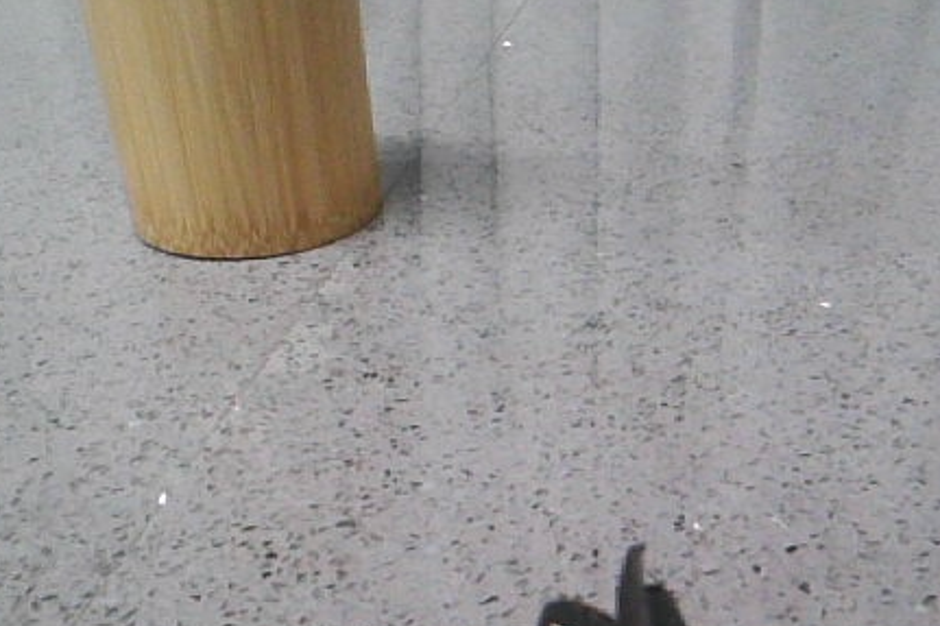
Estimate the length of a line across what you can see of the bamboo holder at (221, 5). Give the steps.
Real size ≈ 7.4 cm
Edge pixels: (102, 79), (360, 47)
Size in the image = √((360 - 102)² + (79 - 47)²) = 260 px
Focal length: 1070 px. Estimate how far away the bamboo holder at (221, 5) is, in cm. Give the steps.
Depth = focal length × real size / size in the image = 1070 × 7.4 / 260 = 30.5 cm
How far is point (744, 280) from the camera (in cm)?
32.4
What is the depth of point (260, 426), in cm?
25.8
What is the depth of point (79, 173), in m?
0.398
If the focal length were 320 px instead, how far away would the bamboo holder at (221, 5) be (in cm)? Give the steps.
Depth = focal length × real size / size in the image = 320 × 7.4 / 260 = 9.1 cm
